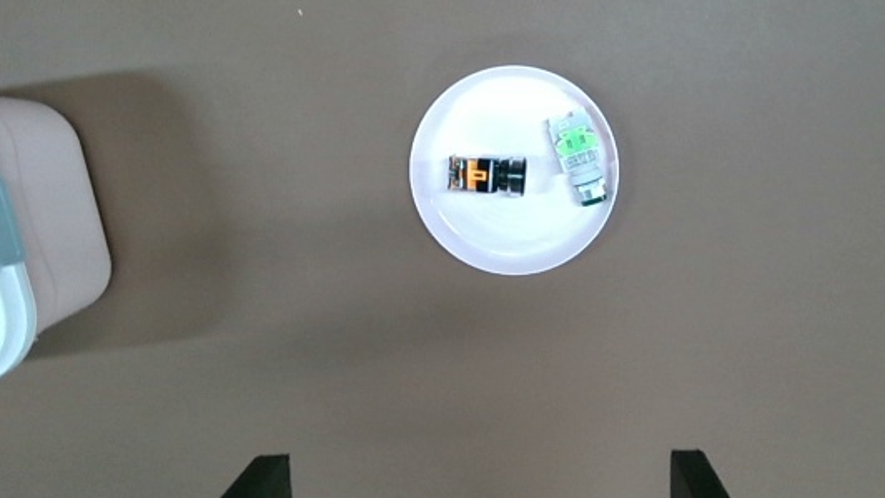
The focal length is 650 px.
Robot, how far are your fingertips from the small pale pink plate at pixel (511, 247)?
=> 0.429 m
Distance between end-effector fingertips and the orange switch?
=> 0.400 m
